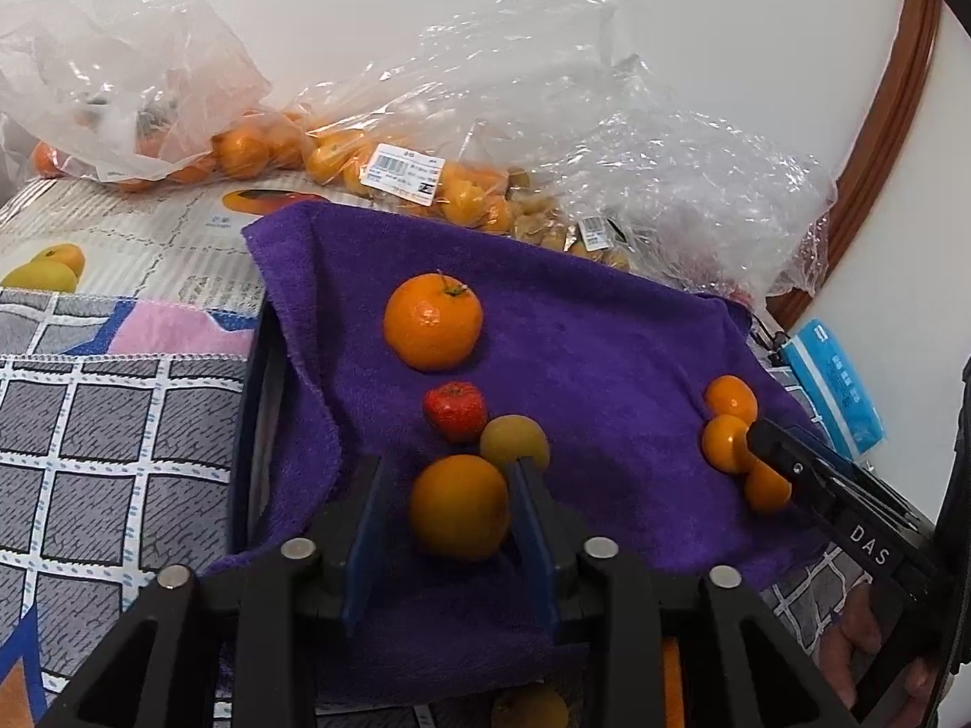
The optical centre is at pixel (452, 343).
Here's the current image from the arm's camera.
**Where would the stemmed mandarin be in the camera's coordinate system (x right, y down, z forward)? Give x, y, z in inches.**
[-0.2, -0.6, 6.6]

